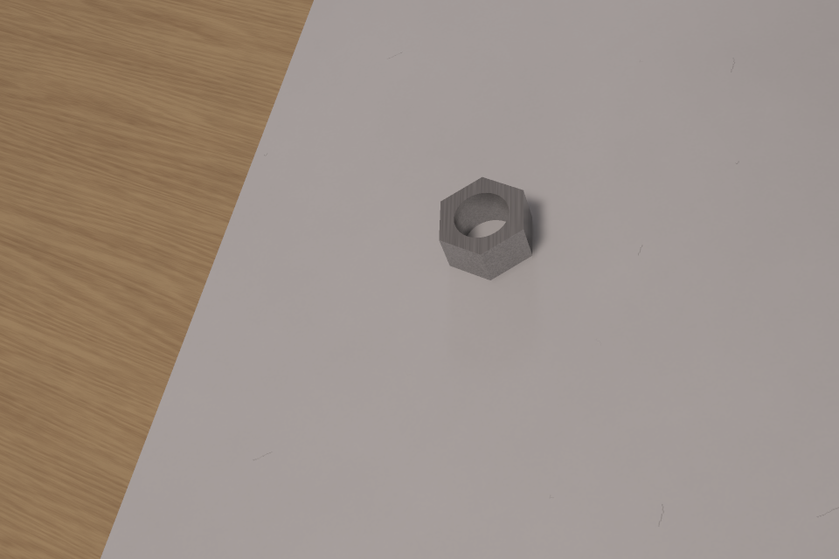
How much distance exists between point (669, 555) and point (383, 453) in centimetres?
6.5

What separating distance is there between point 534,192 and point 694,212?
0.125 feet

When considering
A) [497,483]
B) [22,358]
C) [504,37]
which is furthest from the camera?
[22,358]

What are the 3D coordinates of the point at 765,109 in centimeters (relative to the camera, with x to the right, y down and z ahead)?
(8.0, -3.9, 32.6)

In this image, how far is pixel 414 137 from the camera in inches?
13.77

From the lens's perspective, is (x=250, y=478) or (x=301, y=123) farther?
(x=301, y=123)

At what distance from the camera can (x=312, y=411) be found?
1.017 feet

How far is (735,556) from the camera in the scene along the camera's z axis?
0.265 metres

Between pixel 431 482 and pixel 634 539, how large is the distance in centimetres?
4.4

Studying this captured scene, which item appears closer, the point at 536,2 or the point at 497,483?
the point at 497,483

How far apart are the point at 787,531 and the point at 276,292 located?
130 millimetres

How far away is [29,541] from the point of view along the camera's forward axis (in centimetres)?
64.7

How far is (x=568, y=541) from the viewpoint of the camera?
0.905 ft

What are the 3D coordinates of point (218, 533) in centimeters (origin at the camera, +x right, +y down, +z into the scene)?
(-4.3, 5.4, 29.8)

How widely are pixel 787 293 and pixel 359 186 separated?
10.7cm

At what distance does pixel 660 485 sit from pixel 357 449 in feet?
0.214

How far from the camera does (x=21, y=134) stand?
0.815 m

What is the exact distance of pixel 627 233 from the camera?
0.315 meters

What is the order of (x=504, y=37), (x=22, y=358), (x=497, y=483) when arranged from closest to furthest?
(x=497, y=483), (x=504, y=37), (x=22, y=358)

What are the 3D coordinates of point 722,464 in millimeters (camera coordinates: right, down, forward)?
(59, 36, 277)

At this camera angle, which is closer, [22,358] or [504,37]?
[504,37]

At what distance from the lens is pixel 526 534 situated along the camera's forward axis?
0.279 metres

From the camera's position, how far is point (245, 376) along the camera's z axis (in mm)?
320
